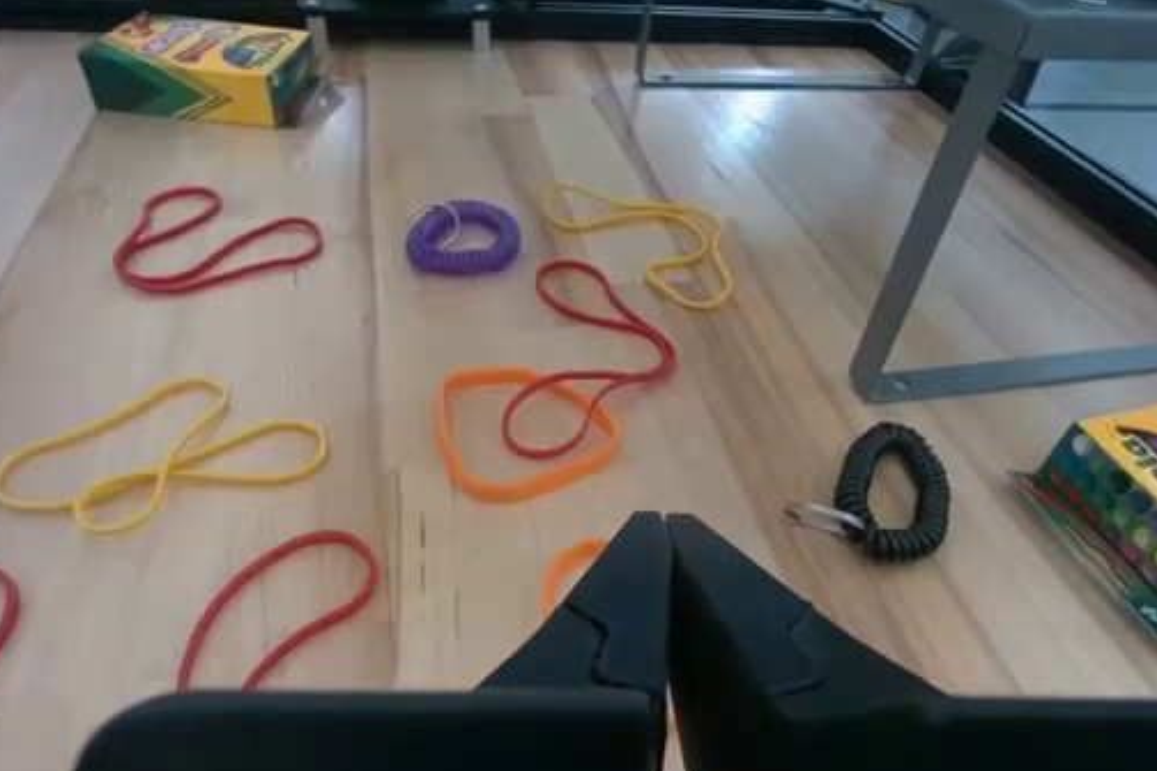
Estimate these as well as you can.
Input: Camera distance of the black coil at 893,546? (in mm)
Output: 221 mm
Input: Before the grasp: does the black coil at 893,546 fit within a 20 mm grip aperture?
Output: no
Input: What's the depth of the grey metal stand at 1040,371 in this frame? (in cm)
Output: 30.4 cm
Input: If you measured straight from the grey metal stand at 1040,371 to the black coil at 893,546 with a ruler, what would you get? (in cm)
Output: 13.8 cm
